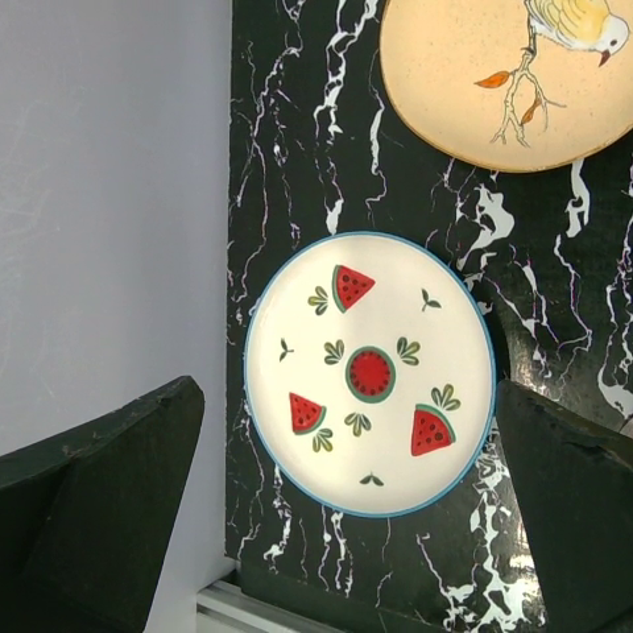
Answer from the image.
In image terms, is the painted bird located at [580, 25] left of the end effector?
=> No.
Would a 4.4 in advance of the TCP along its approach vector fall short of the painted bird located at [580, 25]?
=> Yes.
